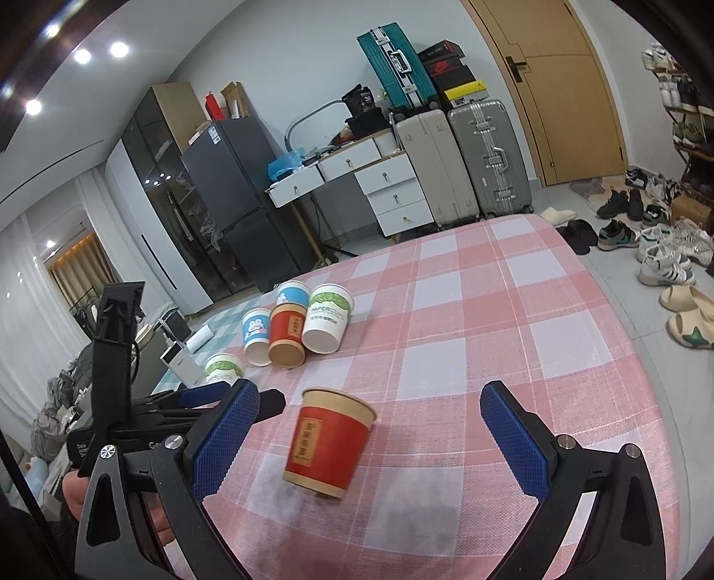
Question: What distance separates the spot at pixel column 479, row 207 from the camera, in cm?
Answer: 152.1 cm.

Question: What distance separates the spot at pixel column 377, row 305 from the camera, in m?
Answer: 0.436 m.

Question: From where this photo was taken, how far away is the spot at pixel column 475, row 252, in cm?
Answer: 43.7 cm.

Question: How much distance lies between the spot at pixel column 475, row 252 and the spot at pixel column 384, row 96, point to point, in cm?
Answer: 166.9 cm.

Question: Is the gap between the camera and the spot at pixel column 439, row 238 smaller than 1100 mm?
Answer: Yes.

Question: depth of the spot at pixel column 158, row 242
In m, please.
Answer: 2.289 m.

